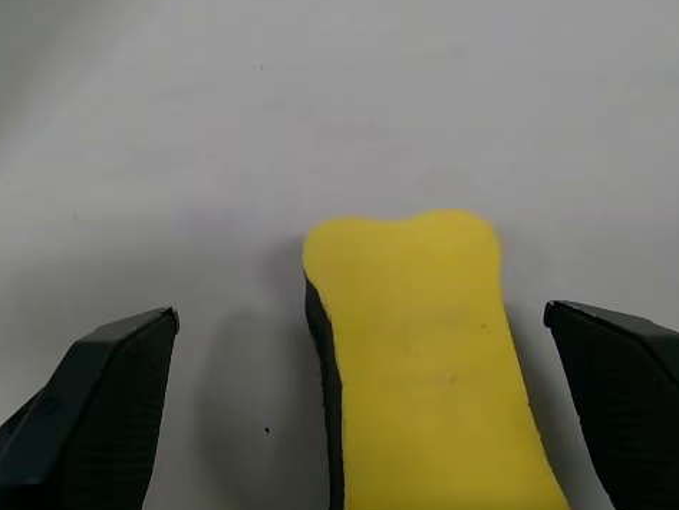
Question: How far is it from the eraser at x=435, y=405 over to the spot at x=216, y=481? I need it in centimeters. Round it.
Answer: Roughly 4 cm in a straight line.

Question: depth of the eraser at x=435, y=405
I need it in centimeters. Round it.
Answer: Roughly 9 cm.

Question: Is the spot at x=171, y=98 nearer to the camera than the spot at x=216, y=481, or the other way round?
Answer: The spot at x=216, y=481, it seems.

Question: What depth does the camera see the spot at x=402, y=186 at? I need it in centimeters. Round it.
Answer: Approximately 14 cm.

Question: please estimate depth for the spot at x=274, y=489
I need it in centimeters. Round it.
Answer: Somewhere near 10 cm.

Question: What's the z-distance of the spot at x=438, y=440 from the camera? I need it in centimeters. Round it.
Answer: Estimated at 9 cm.

Question: Estimate the camera's range to the spot at x=494, y=457. I need it in centimeters. Round it.
Answer: Its depth is about 9 cm.

Question: At what distance from the camera does the spot at x=590, y=411 appear? I need it in centimeters. Round it.
Answer: 9 cm or so.

